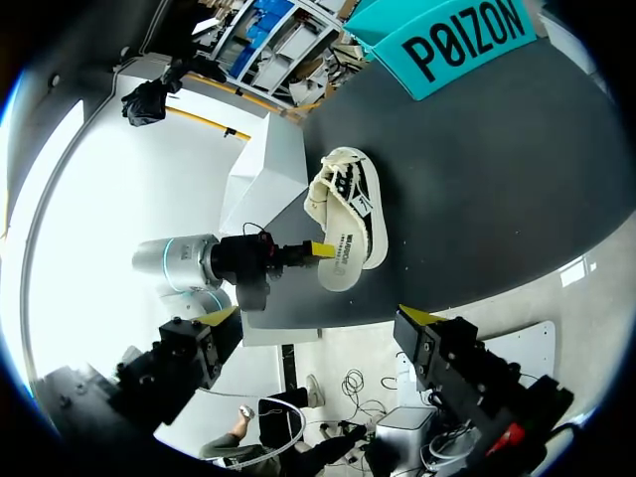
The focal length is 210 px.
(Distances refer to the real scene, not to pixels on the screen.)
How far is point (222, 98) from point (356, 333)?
2467mm

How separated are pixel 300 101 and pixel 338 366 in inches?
108.22

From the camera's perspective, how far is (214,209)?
1.565m

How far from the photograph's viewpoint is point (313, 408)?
125.4cm

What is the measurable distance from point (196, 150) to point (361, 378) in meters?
2.193

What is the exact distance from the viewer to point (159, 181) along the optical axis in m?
1.275

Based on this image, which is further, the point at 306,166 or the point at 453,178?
the point at 306,166

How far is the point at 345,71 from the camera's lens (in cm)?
133.9

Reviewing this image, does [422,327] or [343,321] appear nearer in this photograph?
[422,327]

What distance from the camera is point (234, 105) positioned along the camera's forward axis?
1.783 metres

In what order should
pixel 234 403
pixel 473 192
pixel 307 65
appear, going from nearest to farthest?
pixel 473 192 → pixel 234 403 → pixel 307 65

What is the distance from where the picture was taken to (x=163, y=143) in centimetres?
132.3

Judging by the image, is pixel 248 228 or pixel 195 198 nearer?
pixel 248 228

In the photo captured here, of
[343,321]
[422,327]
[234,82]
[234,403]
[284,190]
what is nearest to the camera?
[422,327]

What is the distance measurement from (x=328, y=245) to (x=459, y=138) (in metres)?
0.281

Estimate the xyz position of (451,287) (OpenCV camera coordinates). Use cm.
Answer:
(17.8, 6.8, 23.9)

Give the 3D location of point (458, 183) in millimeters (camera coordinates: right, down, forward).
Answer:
(204, -80, 254)

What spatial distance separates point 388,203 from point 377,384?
3.711ft

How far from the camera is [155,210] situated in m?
1.224

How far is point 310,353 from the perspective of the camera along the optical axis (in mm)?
1449

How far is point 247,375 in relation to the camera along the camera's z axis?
1339 mm

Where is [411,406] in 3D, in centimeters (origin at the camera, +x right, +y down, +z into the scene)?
(44.4, 82.5, 69.4)

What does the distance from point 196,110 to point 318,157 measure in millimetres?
1861
